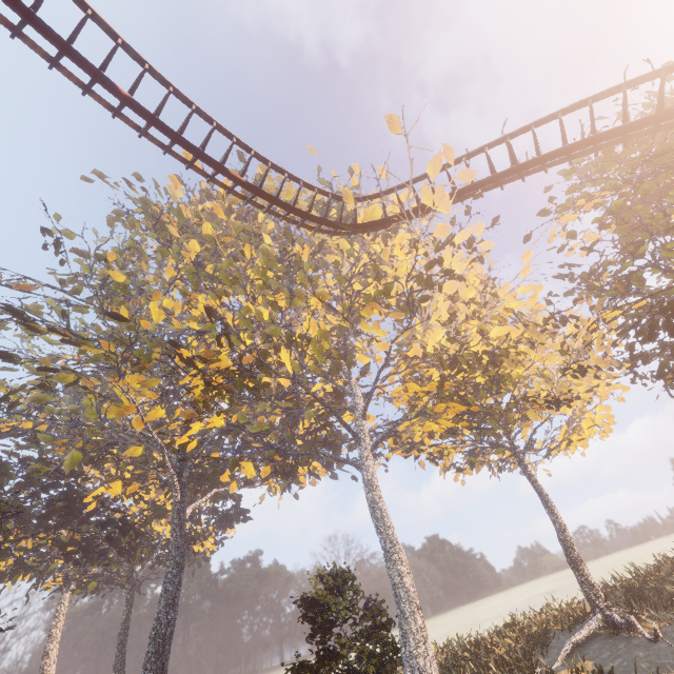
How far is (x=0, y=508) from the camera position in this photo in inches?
758

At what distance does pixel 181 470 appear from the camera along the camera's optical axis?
2278 cm

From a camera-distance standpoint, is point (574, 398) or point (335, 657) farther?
point (574, 398)

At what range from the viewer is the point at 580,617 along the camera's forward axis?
1789 cm

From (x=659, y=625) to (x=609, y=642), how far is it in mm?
2385

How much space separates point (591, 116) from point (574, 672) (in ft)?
67.7

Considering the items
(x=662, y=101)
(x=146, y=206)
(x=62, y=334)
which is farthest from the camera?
(x=146, y=206)

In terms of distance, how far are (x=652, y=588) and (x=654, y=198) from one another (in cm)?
2055

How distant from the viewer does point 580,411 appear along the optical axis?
77.2 ft

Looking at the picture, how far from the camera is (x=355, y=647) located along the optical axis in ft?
44.4

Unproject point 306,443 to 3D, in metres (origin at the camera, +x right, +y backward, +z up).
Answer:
(-2.48, -27.84, -8.83)

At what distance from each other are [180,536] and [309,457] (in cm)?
1002

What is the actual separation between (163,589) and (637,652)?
872 inches

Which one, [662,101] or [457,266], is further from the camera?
[457,266]

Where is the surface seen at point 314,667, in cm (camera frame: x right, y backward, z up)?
(-89, -1321, -1294)

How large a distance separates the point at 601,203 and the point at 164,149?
2071 centimetres

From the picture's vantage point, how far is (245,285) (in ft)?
58.3

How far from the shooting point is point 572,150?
1302cm

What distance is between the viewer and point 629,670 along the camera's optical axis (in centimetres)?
1255

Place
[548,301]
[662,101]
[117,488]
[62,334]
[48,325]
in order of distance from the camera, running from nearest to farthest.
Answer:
[662,101]
[62,334]
[48,325]
[548,301]
[117,488]

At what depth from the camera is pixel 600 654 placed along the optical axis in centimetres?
1432

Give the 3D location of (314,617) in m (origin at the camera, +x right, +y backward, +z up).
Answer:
(-1.02, -15.24, -12.69)

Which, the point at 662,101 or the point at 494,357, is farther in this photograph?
the point at 494,357
